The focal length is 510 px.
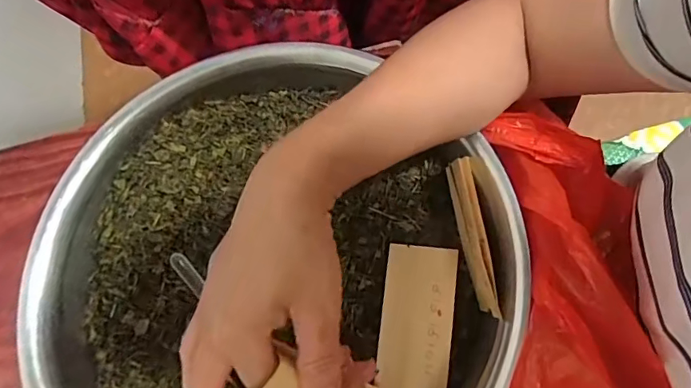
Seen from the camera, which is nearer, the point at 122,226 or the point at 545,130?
the point at 545,130

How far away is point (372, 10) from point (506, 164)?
0.204 m

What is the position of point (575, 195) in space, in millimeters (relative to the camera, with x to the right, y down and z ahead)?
(169, 1, 354)

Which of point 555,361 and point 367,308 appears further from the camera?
point 367,308

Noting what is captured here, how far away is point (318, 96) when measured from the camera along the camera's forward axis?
0.422m

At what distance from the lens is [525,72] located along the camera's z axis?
0.326 m

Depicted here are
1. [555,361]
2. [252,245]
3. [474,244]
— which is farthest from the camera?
[474,244]

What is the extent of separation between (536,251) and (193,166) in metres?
0.257

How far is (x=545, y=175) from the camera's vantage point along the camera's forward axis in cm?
34.5

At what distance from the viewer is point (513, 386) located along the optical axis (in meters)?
0.311

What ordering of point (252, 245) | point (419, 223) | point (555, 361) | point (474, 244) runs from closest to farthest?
point (252, 245), point (555, 361), point (474, 244), point (419, 223)

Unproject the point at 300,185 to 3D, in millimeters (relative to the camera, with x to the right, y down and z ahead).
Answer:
(-22, -5, 264)

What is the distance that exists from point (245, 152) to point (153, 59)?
0.129 metres

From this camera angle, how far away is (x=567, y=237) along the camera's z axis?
12.35 inches

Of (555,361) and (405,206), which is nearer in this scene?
(555,361)

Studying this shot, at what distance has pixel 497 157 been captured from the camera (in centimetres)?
34.8

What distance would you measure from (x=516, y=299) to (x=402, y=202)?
11.0 cm

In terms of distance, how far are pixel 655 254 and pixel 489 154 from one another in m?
0.124

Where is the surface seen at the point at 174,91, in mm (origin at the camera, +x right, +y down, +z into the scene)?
(-128, -80, 404)

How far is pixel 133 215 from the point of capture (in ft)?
1.331

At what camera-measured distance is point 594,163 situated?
337 mm

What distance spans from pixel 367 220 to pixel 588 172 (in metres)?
0.166

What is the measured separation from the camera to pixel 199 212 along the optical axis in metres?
0.395
